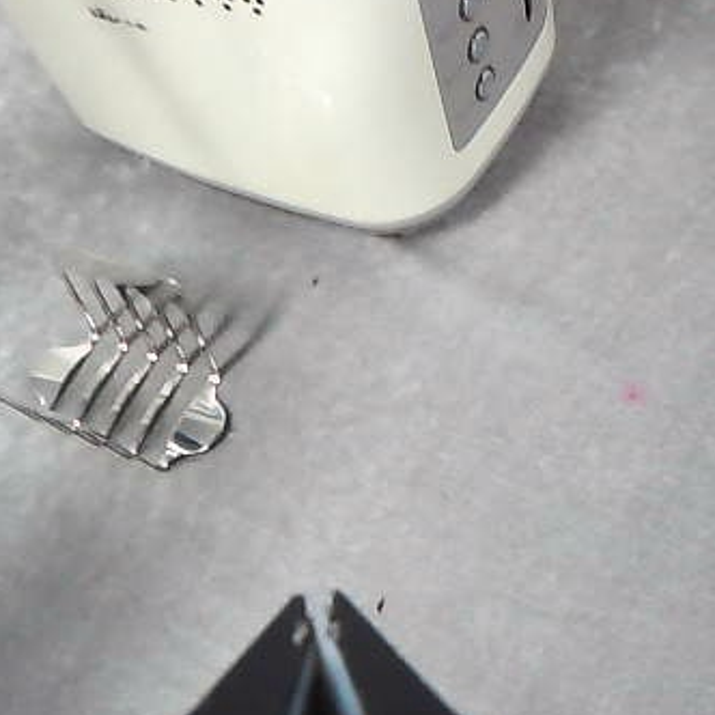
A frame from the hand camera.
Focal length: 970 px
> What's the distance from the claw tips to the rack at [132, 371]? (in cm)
36.2
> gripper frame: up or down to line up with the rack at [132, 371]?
down
